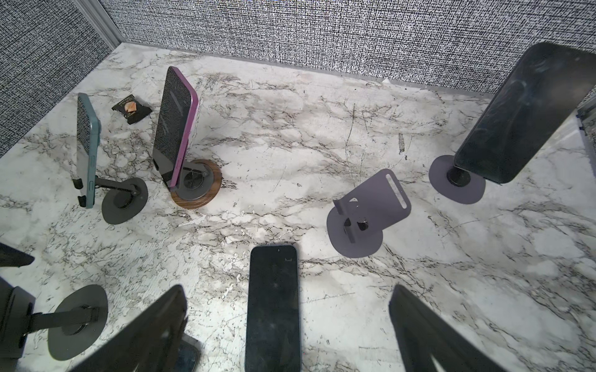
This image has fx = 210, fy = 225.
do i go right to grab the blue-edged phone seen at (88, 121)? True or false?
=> false
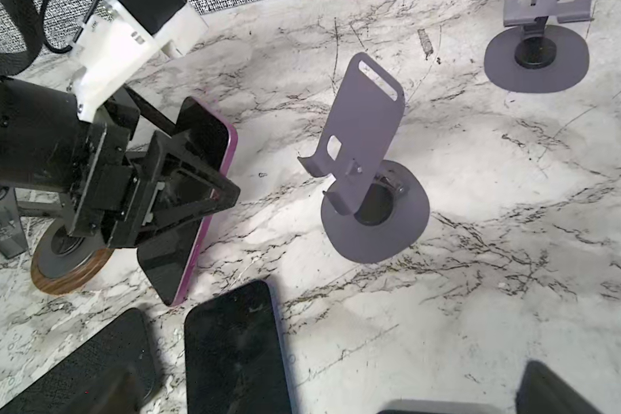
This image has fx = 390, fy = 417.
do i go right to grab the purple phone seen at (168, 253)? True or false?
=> false
